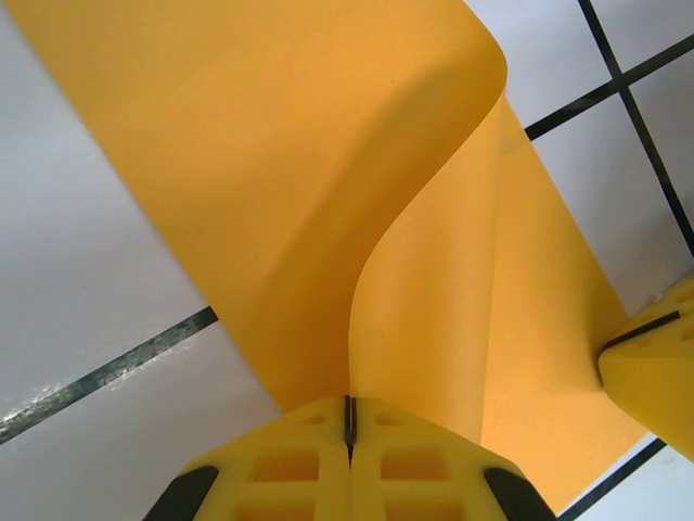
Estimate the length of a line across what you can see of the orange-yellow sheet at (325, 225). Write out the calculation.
Physical span ≈ 9.3 cm
Endpoints: (211, 303), (507, 103)
Apparent span = √((507 − 211)² + (303 − 103)²) = 357 px
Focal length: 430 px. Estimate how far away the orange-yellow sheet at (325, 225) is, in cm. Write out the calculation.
Distance = focal length × physical span / apparent span = 430 × 9.3 / 357 = 11.2 cm
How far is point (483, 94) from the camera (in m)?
0.12
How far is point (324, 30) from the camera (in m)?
0.11
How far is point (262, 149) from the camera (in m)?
0.10
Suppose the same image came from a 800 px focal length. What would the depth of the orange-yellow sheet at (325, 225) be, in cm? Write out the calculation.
Distance = focal length × physical span / apparent span = 800 × 9.3 / 357 = 20.8 cm
